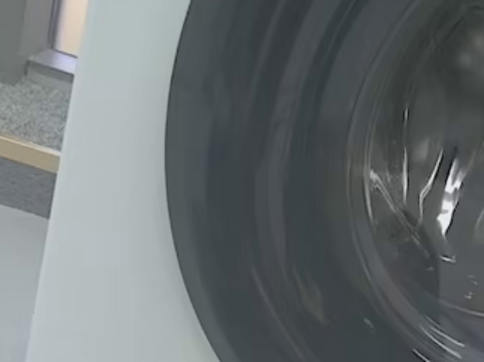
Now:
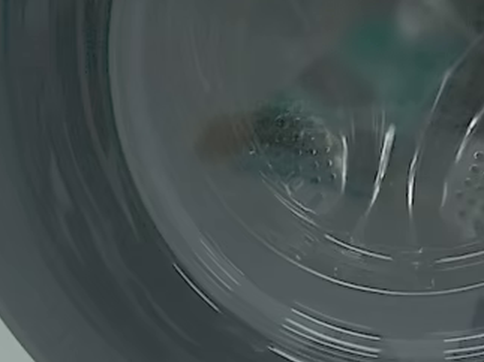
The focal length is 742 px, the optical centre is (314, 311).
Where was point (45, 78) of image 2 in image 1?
[305, 136]
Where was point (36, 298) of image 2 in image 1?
[255, 326]
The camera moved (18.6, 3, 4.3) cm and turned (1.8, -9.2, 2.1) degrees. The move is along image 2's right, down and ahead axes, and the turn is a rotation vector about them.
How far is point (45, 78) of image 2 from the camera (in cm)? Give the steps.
Match in image 1: (305, 136)
Lens distortion: small
Corrected for the turn = (305, 136) rotated by (-1.8, 9.2, -2.1) degrees = (419, 157)
Disparity in x = 419 - 45 = 374 px
Pixels from centre = 419 - 314 = 105 px
Depth = (focal length * move right - pixels from centre * move ahead) / disparity = (742 * 18.6 - 105 * 4.3) / 374 = (13801.2 - 451.5) / 374 = 13349.7 / 374 = 35.7 cm
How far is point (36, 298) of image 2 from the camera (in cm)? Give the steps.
Match in image 1: (255, 326)
Lens distortion: small
Corrected for the turn = (255, 326) rotated by (-1.8, 9.2, -2.1) degrees = (375, 349)
Disparity in x = 375 - 36 = 339 px
Pixels from centre = 375 - 314 = 61 px
Depth = (focal length * move right - pixels from centre * move ahead) / disparity = (742 * 18.6 - 61 * 4.3) / 339 = (13801.2 - 262.3) / 339 = 13538.9 / 339 = 39.9 cm
